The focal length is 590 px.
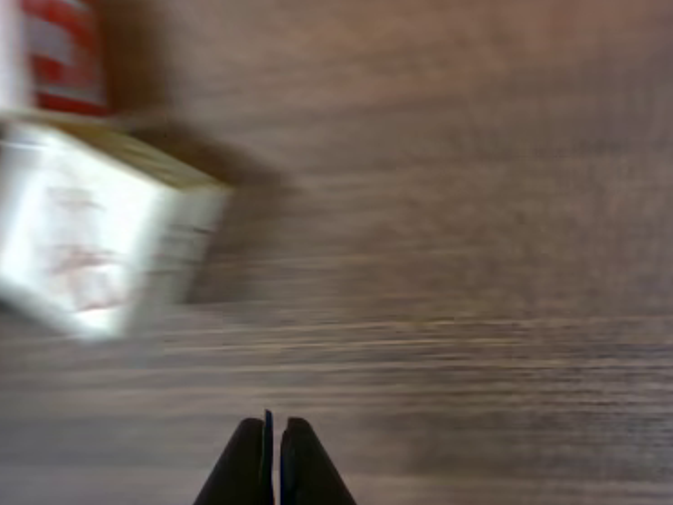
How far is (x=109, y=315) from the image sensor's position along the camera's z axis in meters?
0.101

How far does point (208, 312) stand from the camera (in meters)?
0.131

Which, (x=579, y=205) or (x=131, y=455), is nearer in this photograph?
(x=579, y=205)

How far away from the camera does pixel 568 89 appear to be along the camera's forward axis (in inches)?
4.50

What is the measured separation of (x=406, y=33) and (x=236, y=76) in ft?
0.117

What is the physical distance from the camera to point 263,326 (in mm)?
130

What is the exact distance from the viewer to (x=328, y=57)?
4.66 inches

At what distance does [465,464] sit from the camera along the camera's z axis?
0.129 meters

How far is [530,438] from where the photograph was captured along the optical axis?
0.126 metres

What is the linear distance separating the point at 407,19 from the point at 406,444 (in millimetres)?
88

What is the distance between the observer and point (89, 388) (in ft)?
0.453

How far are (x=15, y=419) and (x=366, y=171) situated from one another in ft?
0.354

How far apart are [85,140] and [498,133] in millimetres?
78

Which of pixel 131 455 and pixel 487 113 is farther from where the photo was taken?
pixel 131 455

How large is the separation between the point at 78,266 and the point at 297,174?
0.048 metres

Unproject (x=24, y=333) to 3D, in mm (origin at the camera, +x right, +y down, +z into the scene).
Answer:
(-77, 20, 138)

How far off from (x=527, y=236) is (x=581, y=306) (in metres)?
0.017

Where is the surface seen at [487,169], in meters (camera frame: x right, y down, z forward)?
(0.029, -0.016, 0.118)

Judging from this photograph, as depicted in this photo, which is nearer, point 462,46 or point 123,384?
point 462,46

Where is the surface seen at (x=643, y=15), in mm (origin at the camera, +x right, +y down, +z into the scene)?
(55, -43, 111)

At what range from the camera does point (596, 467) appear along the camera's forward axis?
12.5 centimetres
